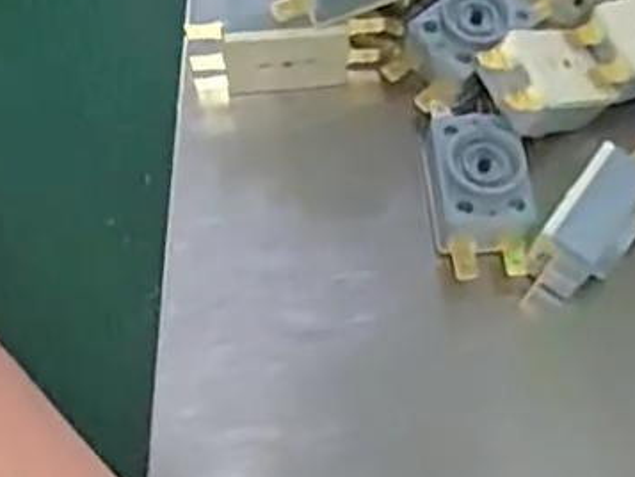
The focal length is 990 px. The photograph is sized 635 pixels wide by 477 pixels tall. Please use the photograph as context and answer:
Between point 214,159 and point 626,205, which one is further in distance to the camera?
point 214,159

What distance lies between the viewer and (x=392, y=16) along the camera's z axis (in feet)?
1.025

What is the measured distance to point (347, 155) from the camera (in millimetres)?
310

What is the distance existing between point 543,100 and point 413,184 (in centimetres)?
4.6

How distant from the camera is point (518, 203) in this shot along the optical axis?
27.6 centimetres

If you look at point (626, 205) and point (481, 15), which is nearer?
point (626, 205)

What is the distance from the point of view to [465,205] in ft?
0.908

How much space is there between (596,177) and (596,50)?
0.177 ft

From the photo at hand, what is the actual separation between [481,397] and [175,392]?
0.083 metres

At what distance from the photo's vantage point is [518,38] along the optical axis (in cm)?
28.3

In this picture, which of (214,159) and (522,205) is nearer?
(522,205)

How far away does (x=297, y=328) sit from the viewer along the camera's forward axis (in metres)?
0.280

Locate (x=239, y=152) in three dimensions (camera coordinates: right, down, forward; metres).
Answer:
(-0.024, -0.027, 0.308)

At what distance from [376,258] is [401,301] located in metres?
0.015

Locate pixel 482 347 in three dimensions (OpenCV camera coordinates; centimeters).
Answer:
(4.7, 3.1, 27.8)

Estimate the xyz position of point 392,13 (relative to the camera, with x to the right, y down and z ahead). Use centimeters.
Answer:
(2.4, -7.1, 31.1)

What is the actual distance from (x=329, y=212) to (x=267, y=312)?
0.037 meters

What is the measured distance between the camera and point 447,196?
278mm

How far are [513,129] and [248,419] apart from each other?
0.110 meters

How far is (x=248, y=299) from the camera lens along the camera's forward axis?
0.929 feet

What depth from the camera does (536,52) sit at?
0.285 meters
